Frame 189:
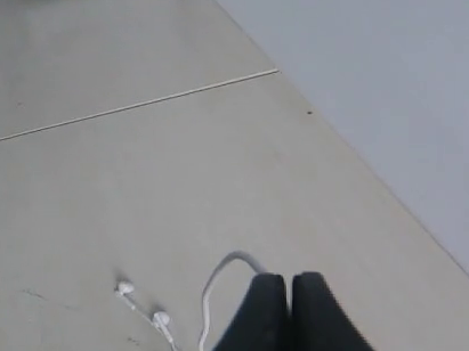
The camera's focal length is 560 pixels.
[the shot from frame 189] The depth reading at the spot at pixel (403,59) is 60 cm.
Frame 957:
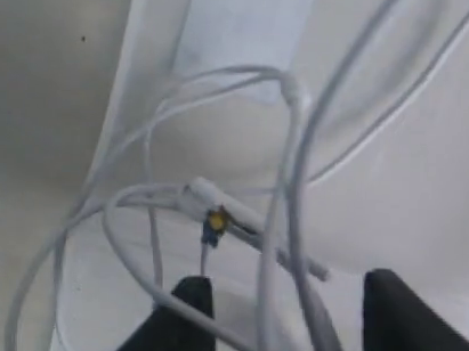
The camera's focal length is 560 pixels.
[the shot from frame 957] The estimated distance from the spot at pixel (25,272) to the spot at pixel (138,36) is 8 cm.
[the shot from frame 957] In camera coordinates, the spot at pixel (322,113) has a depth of 13 cm.
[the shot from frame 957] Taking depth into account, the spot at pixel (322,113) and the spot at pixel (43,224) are 8 cm apart.
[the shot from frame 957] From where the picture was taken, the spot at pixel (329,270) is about 15 cm away.
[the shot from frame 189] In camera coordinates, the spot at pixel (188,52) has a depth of 94 cm.
